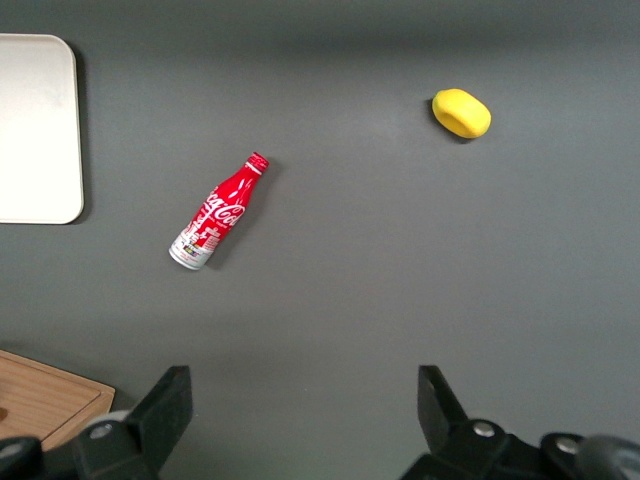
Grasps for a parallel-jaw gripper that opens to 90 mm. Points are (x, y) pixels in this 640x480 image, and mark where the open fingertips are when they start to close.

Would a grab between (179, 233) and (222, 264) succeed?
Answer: No

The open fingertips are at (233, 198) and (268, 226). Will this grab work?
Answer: No

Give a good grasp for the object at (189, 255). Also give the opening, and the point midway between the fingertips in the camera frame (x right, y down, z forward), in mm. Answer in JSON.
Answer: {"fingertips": [[204, 196], [241, 228]], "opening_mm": 73, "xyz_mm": [-152, -42, 579]}

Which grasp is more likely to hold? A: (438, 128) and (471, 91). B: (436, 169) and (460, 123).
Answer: A

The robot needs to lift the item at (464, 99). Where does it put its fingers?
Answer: [[456, 140], [463, 89]]

